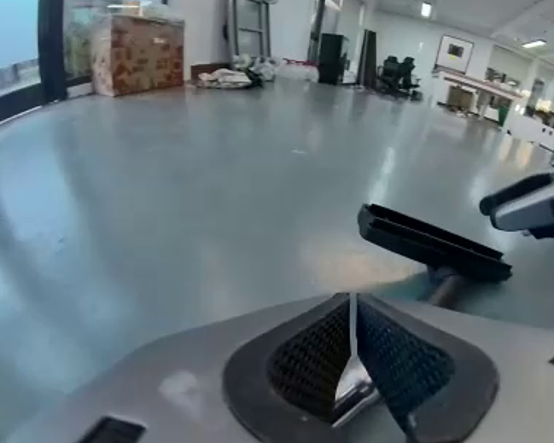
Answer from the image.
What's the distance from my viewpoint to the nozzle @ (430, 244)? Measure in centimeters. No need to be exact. The camera is 21 centimeters from the nozzle @ (430, 244).
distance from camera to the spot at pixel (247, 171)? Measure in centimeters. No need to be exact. Roughly 49 centimeters.
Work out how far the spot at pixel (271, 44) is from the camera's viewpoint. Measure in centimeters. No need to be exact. 222 centimeters from the camera.
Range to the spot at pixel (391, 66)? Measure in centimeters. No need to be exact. Somewhere near 426 centimeters.
